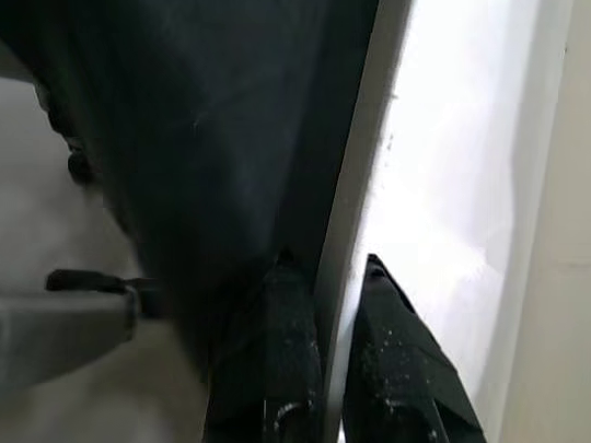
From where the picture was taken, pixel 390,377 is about 2.5in away.
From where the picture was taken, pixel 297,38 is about 4.7in away.
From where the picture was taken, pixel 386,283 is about 3.0in away.
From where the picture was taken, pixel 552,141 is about 6.8in away.
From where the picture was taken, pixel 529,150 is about 6.7in away.
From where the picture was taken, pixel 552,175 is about 6.7in away.
